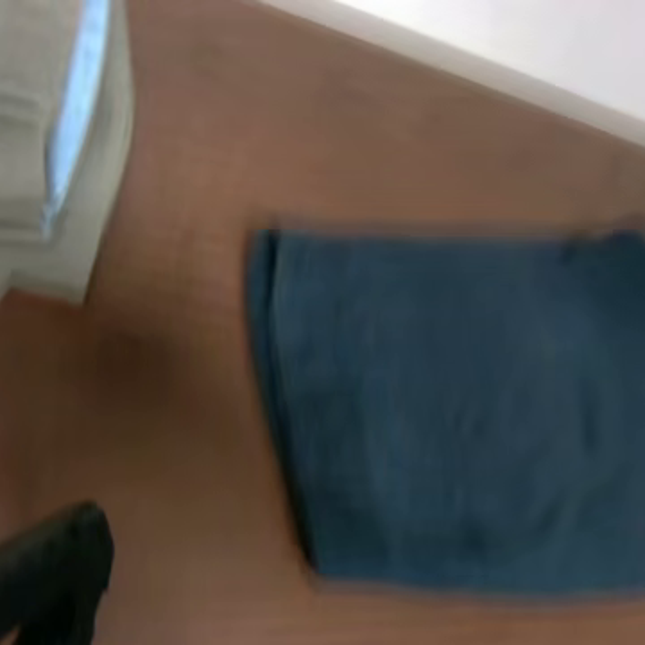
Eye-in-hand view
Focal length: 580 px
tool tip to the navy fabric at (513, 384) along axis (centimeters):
26.7
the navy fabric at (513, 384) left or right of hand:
right
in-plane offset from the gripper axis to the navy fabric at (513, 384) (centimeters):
right: 8.5 and down: 13.9
